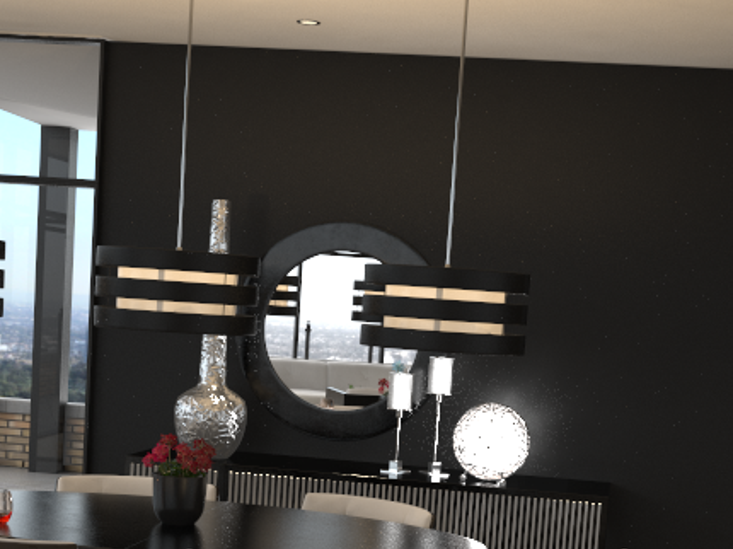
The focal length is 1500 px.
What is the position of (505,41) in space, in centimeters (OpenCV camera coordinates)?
(62, -102, 689)

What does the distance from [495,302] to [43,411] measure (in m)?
3.58

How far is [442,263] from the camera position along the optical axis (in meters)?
7.35

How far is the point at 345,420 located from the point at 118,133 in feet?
5.93

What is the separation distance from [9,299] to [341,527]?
3146 mm

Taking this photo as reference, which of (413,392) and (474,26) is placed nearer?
(474,26)

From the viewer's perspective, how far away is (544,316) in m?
7.26

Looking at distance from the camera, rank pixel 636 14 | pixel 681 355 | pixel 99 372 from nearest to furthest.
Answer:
pixel 636 14, pixel 681 355, pixel 99 372

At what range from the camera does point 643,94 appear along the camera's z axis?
721 cm

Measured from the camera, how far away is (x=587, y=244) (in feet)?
23.7

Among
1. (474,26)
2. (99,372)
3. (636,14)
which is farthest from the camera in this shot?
(99,372)

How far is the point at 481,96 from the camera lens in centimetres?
733

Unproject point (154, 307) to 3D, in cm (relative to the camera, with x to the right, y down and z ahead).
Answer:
(-68, 11, 487)

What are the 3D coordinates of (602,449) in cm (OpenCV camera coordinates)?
(114, 84, 719)

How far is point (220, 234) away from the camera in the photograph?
7111 millimetres

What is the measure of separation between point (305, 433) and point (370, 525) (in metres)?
2.18

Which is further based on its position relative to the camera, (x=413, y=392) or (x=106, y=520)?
(x=413, y=392)

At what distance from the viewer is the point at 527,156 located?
7.29 m

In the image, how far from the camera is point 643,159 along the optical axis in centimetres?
720

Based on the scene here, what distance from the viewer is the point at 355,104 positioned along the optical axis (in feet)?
24.4

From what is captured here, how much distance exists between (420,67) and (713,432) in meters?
2.23

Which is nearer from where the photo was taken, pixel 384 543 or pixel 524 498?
pixel 384 543

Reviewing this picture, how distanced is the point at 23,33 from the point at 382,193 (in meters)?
1.95
